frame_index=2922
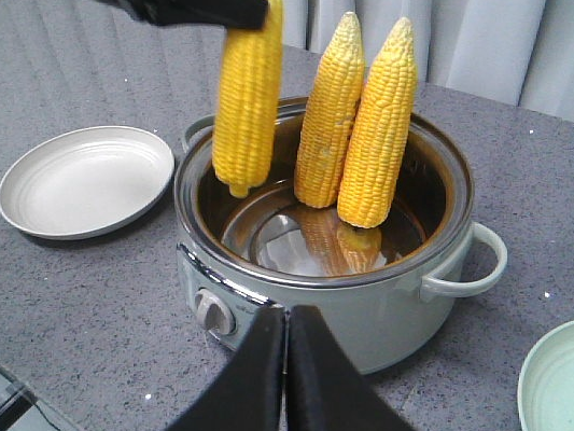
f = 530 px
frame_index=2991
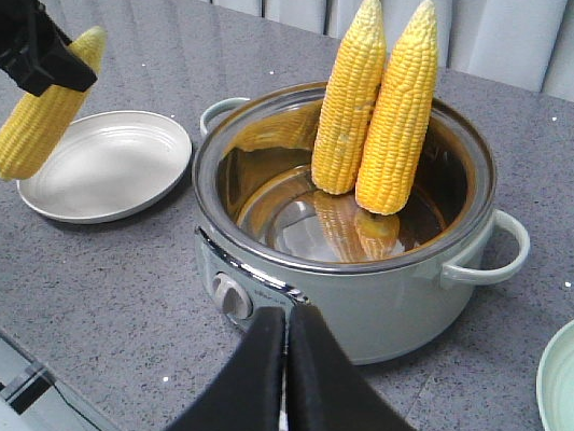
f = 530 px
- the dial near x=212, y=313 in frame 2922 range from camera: 15.1 in
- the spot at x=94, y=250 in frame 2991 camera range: 21.8 in
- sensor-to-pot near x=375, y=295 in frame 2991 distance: 14.0 in
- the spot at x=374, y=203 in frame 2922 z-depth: 18.3 in
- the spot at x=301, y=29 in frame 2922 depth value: 34.1 in
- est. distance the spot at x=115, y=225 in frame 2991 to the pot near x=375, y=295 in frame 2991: 13.1 in
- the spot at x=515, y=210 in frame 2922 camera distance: 22.7 in
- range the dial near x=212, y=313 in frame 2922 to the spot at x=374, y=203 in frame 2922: 6.8 in
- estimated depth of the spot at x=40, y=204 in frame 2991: 23.3 in
